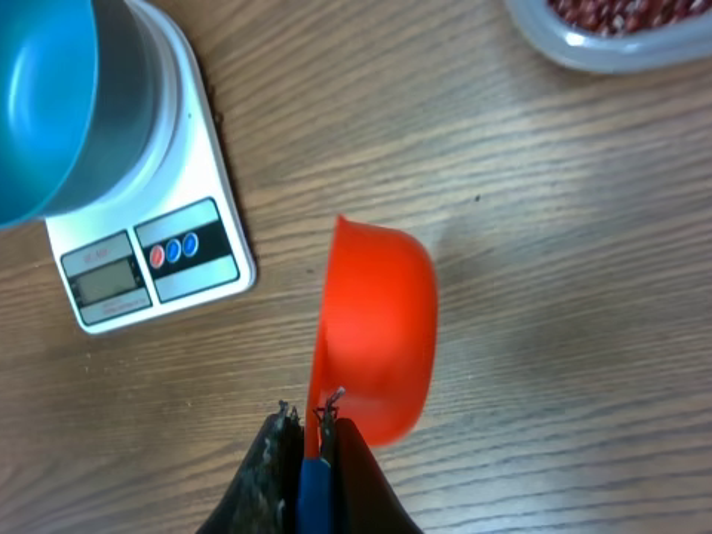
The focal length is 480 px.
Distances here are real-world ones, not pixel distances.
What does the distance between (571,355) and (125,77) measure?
0.27m

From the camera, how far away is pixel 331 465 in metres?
0.07

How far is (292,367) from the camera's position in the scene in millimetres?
309

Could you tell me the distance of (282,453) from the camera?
0.07 m

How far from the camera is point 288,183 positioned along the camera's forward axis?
30.2 centimetres

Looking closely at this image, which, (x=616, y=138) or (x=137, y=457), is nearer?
(x=616, y=138)

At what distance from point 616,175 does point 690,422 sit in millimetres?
126

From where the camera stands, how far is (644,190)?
0.24m

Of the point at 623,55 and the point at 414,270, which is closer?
the point at 414,270

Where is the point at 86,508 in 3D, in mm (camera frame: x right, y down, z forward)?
(-217, 195, 373)

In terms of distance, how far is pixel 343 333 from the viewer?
11.1cm

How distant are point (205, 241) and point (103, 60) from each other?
0.388ft

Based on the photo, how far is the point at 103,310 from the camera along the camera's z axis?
33.3 centimetres

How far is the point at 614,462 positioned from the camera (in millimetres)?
256

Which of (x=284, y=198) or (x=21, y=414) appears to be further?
(x=21, y=414)

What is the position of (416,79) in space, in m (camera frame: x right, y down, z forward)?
(0.033, -0.106, 0.275)

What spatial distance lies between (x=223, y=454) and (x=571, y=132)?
0.29 m

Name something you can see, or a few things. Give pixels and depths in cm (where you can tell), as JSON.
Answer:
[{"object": "red scoop", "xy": [376, 327], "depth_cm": 11.4}, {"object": "red-brown beans", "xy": [625, 14]}, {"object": "scale", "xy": [152, 252], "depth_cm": 31.4}]
